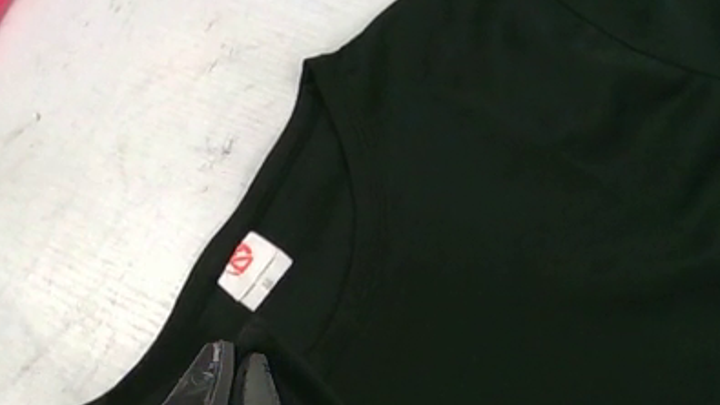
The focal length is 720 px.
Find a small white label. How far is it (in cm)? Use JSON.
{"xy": [256, 267], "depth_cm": 33.2}
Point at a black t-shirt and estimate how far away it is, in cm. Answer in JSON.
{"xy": [551, 199], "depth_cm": 33.4}
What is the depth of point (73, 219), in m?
0.34
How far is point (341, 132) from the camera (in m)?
0.34
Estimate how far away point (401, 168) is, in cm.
33.8
